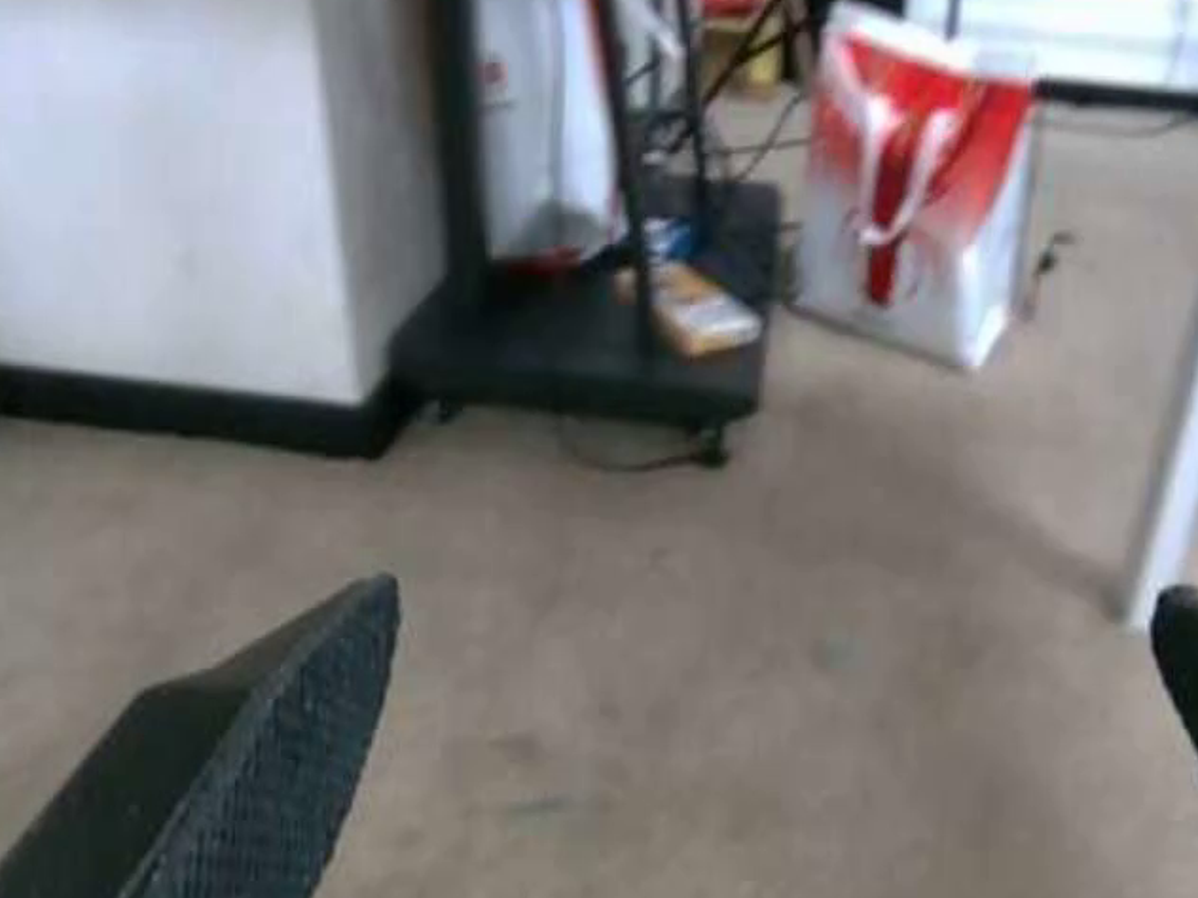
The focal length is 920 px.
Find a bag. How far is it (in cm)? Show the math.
Location: (920, 124)
Endpoints: (806, 176), (1027, 196)
Span in the image = sqrt((1027 - 806)^2 + (196 - 176)^2) = 222 px
True span ≈ 29.4 cm
Depth = focal length * true span / span in the image = 920 * 29.4 / 222 = 121.8 cm
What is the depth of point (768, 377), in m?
1.194
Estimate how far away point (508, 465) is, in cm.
99.8
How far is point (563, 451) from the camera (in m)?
1.025
